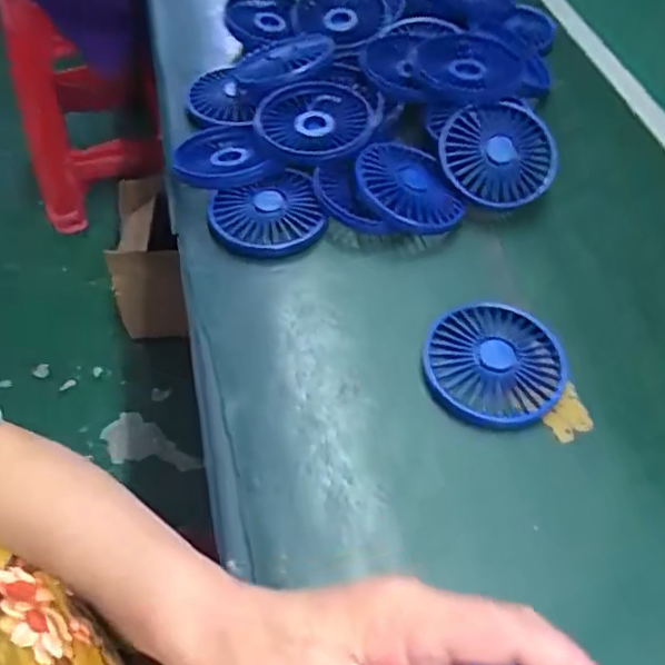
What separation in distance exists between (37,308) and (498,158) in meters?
1.249

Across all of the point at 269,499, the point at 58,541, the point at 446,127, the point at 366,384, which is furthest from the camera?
the point at 446,127

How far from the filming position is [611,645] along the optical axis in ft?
1.103

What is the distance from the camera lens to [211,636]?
21.9 cm

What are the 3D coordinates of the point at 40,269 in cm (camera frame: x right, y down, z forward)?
(-64.1, -13.8, 137.1)

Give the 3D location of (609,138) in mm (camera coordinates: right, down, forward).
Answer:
(233, -163, 525)

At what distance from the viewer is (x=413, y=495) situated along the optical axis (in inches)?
13.92

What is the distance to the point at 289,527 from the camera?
1.126 ft

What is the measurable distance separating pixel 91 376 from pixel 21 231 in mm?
409

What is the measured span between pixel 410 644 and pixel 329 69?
456 mm

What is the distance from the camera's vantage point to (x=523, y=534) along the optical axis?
35.2cm

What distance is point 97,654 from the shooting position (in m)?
0.228

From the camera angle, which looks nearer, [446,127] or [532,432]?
[532,432]

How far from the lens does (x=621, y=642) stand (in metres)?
0.337

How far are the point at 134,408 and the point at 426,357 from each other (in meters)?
0.897

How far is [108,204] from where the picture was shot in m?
1.337

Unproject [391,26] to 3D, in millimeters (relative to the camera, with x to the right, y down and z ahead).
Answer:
(56, -287, 584)

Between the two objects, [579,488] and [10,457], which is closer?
[10,457]

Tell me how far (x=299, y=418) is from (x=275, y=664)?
7.21 inches

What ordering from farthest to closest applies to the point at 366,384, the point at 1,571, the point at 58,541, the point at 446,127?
the point at 446,127, the point at 366,384, the point at 58,541, the point at 1,571

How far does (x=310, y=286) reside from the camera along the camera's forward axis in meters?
0.435

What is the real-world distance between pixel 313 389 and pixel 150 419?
84.5cm

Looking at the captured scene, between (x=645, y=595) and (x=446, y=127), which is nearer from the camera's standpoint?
(x=645, y=595)
